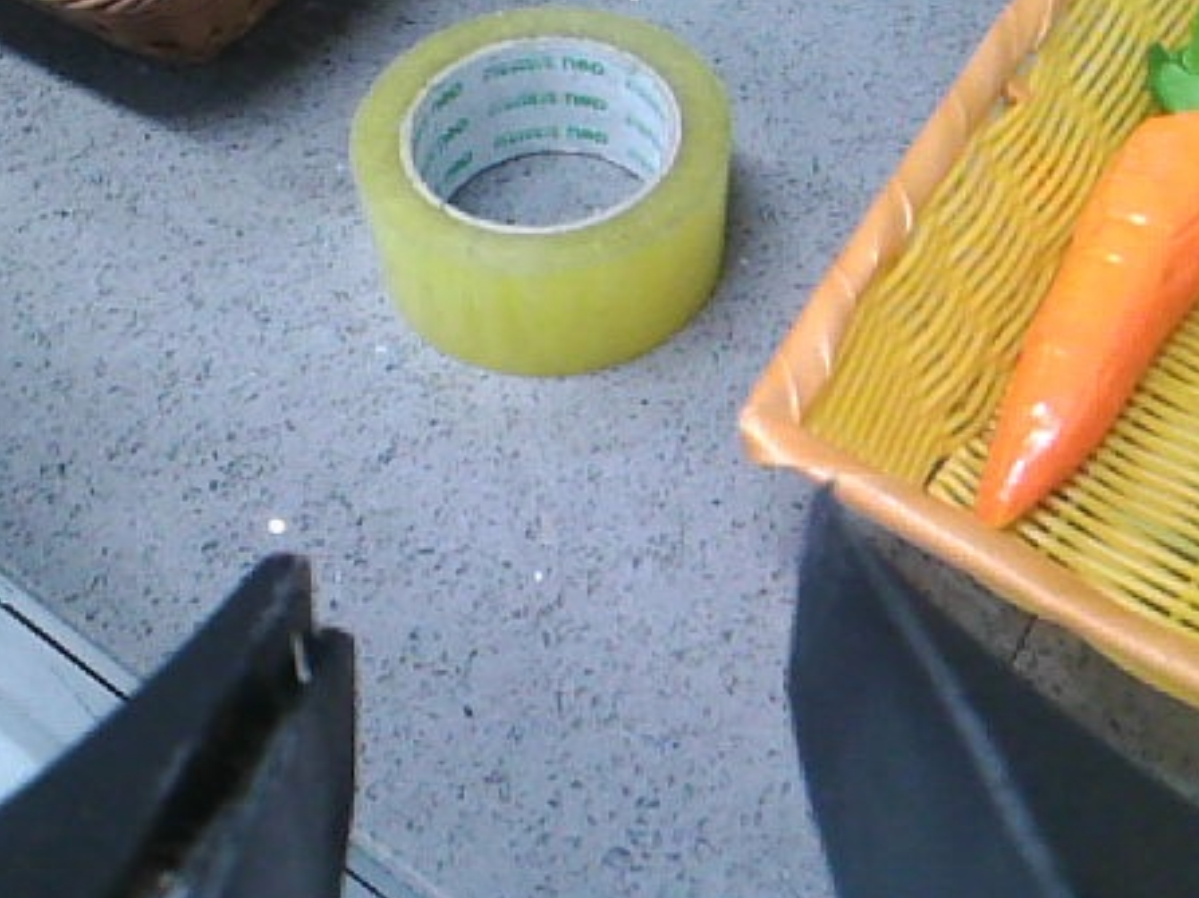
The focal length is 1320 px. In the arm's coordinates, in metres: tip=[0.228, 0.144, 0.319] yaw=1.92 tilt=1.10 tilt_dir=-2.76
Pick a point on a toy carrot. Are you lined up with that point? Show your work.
Toy carrot: pixel (1114, 293)
Going straight down, the gripper lands: below the image
Offset right in the image ≈ 0.133 m
Offset up in the image ≈ 0.173 m
Image right, in the arm's axes = (cos(yaw), sin(yaw)) = (cos(1.92), sin(1.92)) = (-0.342, 0.940)
Image up, in the arm's axes = (-sin(yaw), cos(yaw)) = (-0.940, -0.342)
Move = offset right * image right + offset up * image up = 0.133 * (-0.342, 0.940) + 0.173 * (-0.940, -0.342) = (-0.208, 0.066) m
New position = tip + move = (0.228, 0.144) + (-0.208, 0.066) = (0.020, 0.210) m
Distance to move = sqrt((-0.208)^2 + 0.066^2) = 0.218 m
Lined up (within 0.02 m)? 0.218 >= 0.02, so no
